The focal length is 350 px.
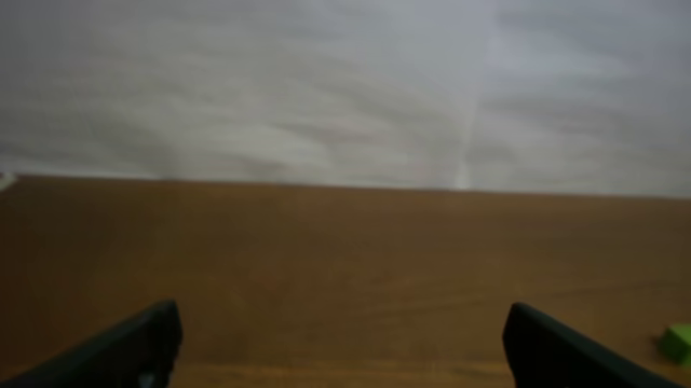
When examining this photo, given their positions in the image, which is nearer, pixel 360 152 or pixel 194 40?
pixel 194 40

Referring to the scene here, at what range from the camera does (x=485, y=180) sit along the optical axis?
67.5 centimetres

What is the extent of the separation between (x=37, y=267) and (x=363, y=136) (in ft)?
1.624

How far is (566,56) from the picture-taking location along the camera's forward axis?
0.580 meters

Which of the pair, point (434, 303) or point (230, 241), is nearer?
point (434, 303)

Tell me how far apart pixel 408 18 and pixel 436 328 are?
0.458 metres

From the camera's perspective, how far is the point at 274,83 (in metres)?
0.587

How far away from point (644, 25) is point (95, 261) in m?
0.880

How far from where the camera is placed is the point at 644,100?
2.026ft

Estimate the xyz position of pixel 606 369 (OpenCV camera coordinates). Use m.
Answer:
(0.048, 0.031, 0.062)

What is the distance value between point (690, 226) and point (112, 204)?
0.959 meters

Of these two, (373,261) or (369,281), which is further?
(373,261)

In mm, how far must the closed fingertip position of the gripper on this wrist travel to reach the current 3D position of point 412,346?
268

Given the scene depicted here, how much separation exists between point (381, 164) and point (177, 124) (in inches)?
14.64

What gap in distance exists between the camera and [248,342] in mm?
326

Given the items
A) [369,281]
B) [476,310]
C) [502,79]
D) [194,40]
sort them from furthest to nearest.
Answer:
1. [502,79]
2. [194,40]
3. [369,281]
4. [476,310]

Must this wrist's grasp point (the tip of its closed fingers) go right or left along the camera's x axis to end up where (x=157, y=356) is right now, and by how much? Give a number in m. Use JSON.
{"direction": "left", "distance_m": 0.047}

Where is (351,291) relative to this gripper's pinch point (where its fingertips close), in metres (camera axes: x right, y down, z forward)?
(0.015, 0.074, 0.301)

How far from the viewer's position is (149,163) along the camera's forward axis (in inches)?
25.23

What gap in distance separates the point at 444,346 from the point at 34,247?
50.7 cm

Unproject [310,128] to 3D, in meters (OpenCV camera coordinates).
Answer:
(-0.048, -0.118, 0.623)

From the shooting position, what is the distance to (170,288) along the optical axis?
38.6cm

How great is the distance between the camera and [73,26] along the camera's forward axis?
54.1cm

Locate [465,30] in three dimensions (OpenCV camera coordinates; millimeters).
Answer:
(206, -264, 559)

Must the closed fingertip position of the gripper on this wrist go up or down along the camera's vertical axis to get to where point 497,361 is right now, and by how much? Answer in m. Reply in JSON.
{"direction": "down", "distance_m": 0.118}

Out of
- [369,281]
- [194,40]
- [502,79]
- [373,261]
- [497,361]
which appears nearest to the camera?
[497,361]

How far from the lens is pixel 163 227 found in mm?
499
